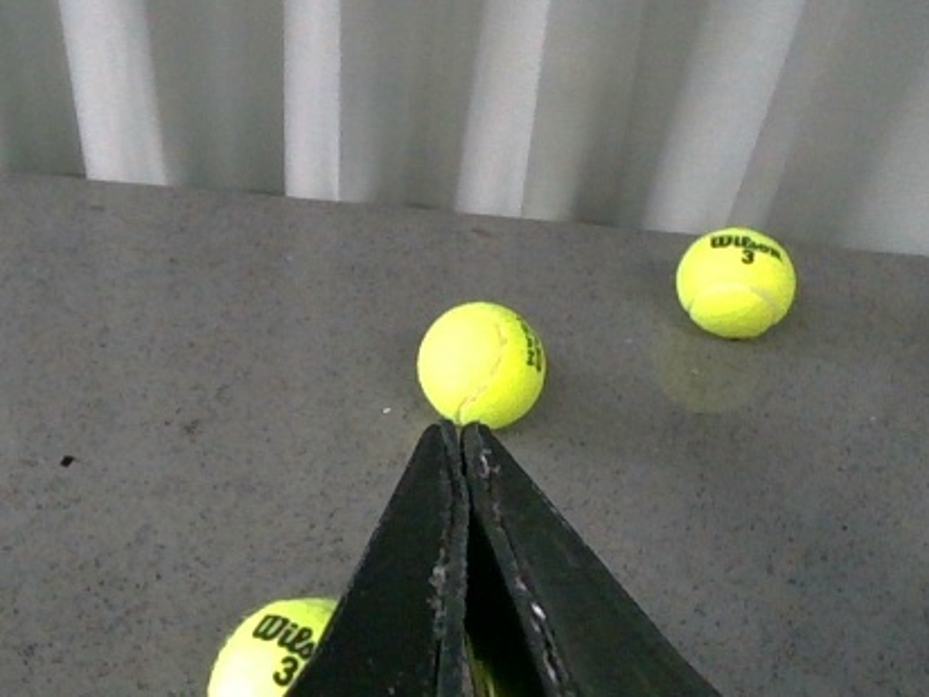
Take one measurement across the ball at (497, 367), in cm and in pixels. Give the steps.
Real size ~ 6.7 cm
Edges: (417, 354), (546, 375)
Size in the image = sqrt((546 - 417)**2 + (375 - 354)**2) = 131 px
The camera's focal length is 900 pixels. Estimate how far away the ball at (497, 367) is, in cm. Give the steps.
Depth = focal length * real size / size in the image = 900 * 6.7 / 131 = 46.0 cm
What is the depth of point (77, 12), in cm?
62.0
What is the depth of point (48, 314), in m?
0.547
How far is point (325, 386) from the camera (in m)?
0.506
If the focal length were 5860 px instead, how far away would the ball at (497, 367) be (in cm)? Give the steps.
Depth = focal length * real size / size in the image = 5860 * 6.7 / 131 = 299.7 cm
